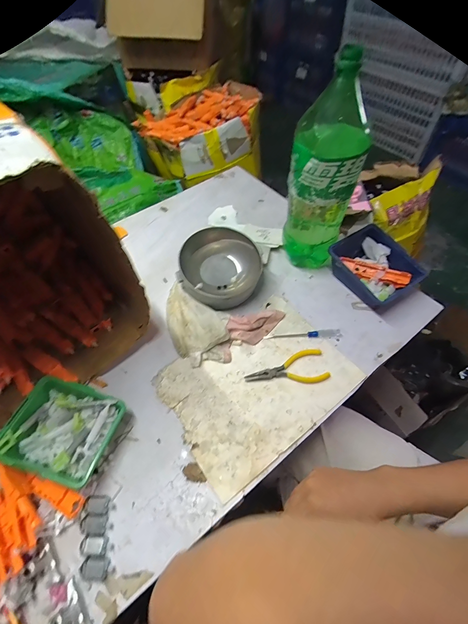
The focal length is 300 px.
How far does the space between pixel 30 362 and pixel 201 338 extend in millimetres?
268

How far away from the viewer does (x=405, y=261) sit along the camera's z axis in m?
0.52

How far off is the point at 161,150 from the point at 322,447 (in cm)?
92.2

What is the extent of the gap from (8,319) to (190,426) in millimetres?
345

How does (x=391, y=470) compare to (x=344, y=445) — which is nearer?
(x=391, y=470)

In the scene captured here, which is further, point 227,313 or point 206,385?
point 227,313

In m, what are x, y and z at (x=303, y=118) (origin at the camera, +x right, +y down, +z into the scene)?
(0.095, -0.263, 0.401)

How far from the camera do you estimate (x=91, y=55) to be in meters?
0.91

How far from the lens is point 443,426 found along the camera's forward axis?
0.98 m

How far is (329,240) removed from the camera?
526mm

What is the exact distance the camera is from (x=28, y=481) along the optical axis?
36.4 centimetres

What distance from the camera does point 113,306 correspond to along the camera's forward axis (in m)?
0.51

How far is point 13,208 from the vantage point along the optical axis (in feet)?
1.68

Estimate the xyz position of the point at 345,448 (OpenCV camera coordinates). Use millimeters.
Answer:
(183, 224, 484)

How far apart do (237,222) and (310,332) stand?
0.31 m

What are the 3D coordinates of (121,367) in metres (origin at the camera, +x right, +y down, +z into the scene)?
(-0.182, 0.089, 0.477)

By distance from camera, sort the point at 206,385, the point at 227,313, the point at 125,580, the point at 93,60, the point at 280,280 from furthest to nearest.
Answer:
1. the point at 93,60
2. the point at 280,280
3. the point at 227,313
4. the point at 206,385
5. the point at 125,580

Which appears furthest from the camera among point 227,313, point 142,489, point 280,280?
point 280,280

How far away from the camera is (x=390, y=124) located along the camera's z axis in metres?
1.48

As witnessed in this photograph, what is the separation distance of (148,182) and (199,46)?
0.47 meters

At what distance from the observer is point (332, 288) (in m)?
0.56

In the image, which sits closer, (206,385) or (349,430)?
(206,385)

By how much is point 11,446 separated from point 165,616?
0.29 metres
